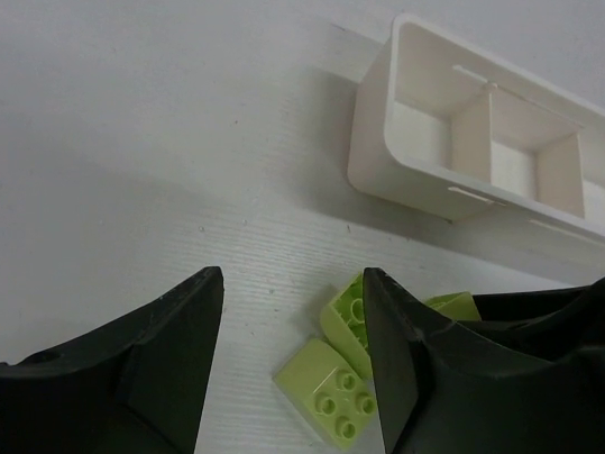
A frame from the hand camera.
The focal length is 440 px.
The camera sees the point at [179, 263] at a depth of 23 centimetres.
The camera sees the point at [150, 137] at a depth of 24 centimetres.
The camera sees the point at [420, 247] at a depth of 29 centimetres.
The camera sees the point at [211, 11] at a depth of 27 centimetres.
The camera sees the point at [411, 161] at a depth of 22 centimetres.
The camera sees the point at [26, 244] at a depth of 20 centimetres.
